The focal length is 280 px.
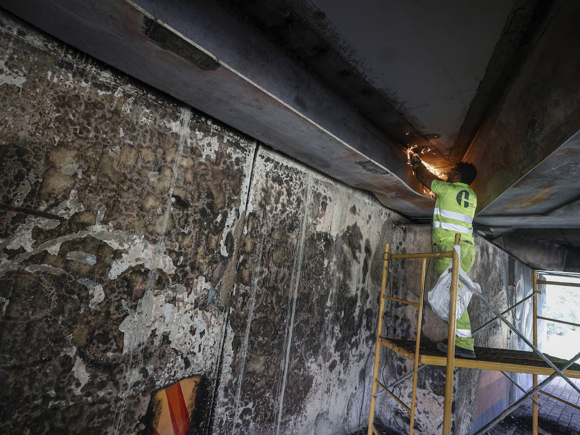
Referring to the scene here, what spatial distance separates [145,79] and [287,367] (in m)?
2.65

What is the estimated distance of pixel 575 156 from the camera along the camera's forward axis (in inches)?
71.4

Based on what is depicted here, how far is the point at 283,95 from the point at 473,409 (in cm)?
496

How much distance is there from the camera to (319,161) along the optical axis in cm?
269

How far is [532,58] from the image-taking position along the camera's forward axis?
1.82 m

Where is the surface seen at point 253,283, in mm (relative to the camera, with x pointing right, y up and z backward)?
(-314, -563, -2424)

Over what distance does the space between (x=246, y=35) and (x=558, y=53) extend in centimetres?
175

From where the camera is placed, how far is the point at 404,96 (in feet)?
8.08

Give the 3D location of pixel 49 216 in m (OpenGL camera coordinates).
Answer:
(-1.25, 0.00, -1.44)

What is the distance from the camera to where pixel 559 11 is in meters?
1.52

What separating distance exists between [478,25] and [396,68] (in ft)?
1.74

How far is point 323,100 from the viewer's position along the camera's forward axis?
7.48ft

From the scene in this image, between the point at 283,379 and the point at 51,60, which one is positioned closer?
the point at 51,60

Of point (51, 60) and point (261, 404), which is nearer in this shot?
point (51, 60)

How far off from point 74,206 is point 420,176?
3.26 meters

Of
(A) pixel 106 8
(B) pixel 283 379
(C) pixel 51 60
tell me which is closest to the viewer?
(A) pixel 106 8

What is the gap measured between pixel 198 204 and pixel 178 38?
1.05 m

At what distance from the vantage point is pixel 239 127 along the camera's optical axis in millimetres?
2211

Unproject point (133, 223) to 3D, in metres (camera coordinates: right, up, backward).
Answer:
(-0.97, -0.04, -1.73)

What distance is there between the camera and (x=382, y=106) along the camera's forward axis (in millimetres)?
2643

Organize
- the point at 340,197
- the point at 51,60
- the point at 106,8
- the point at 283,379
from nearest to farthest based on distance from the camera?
1. the point at 106,8
2. the point at 51,60
3. the point at 283,379
4. the point at 340,197

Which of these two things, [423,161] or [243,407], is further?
[423,161]

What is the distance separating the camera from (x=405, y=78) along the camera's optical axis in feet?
7.32
